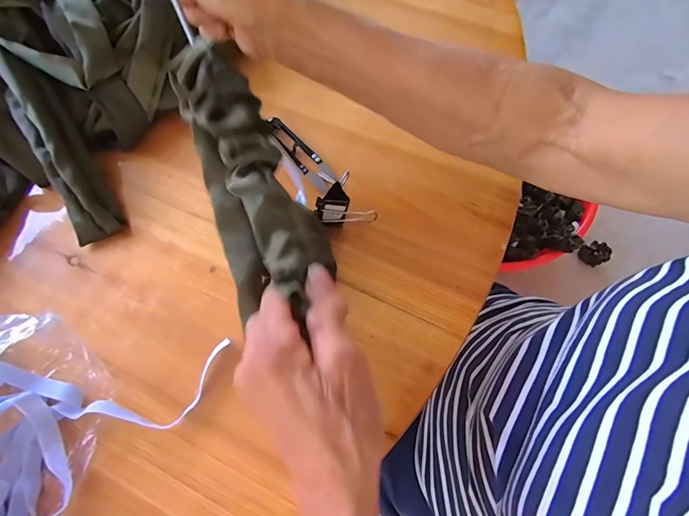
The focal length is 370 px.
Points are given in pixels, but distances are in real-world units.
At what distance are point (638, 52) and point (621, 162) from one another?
1.586m

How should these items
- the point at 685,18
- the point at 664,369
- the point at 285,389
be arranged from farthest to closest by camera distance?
the point at 685,18
the point at 664,369
the point at 285,389

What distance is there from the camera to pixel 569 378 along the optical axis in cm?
24.6

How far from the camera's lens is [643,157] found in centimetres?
20.8

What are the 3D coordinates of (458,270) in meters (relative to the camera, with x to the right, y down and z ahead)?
(0.097, 0.011, 0.312)

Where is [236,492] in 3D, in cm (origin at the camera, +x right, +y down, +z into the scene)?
(-7.7, 16.7, 26.4)

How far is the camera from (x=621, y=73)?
138.1 cm

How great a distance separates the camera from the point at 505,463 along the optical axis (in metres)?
0.286

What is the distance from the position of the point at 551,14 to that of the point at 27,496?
1.916m

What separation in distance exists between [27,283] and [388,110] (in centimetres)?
33.4

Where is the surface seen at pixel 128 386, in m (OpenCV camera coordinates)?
(-0.168, 0.100, 0.286)

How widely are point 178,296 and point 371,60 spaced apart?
0.776 ft

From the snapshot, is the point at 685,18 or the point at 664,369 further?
the point at 685,18

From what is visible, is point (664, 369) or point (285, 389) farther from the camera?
point (664, 369)

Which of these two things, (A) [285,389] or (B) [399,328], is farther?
(B) [399,328]

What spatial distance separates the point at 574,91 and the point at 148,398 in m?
0.369

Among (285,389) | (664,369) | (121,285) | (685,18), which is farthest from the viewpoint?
(685,18)

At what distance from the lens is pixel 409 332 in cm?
29.6

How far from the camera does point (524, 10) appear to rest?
146.8 cm

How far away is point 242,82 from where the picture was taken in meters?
0.227

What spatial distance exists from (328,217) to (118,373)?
208 millimetres

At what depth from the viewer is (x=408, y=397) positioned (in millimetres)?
282

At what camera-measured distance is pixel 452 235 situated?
32.4 centimetres
